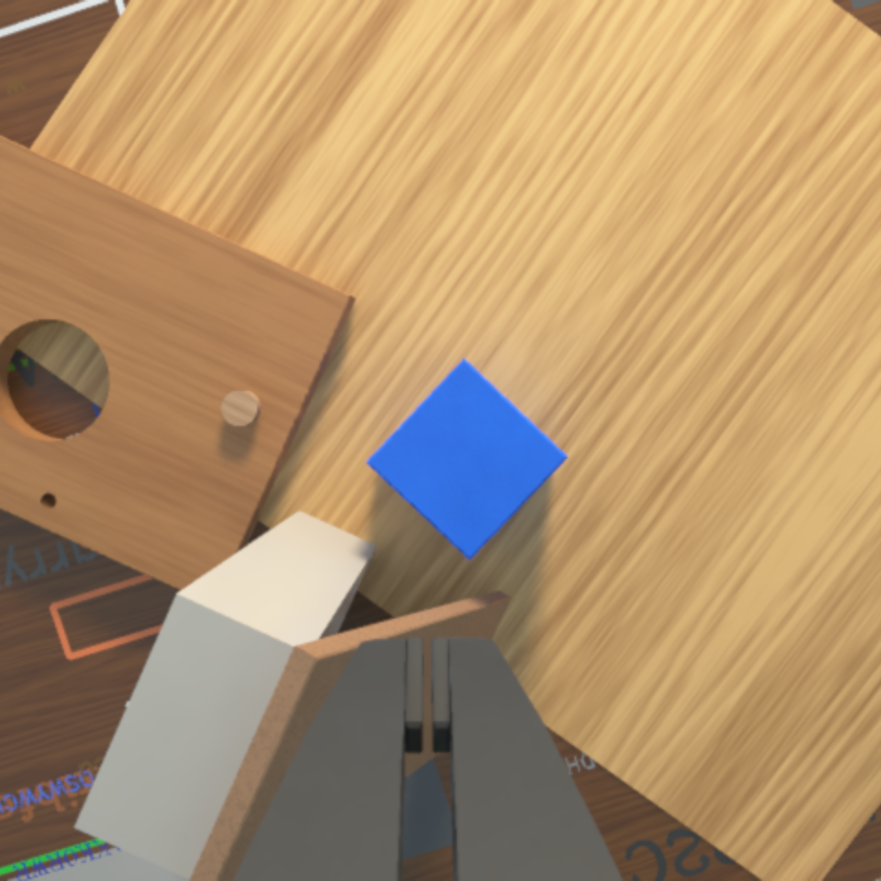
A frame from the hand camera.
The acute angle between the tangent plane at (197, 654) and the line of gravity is 90 degrees.
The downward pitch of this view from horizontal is 86 degrees.
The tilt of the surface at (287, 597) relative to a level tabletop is 90 degrees.
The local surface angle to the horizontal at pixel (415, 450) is 0 degrees.
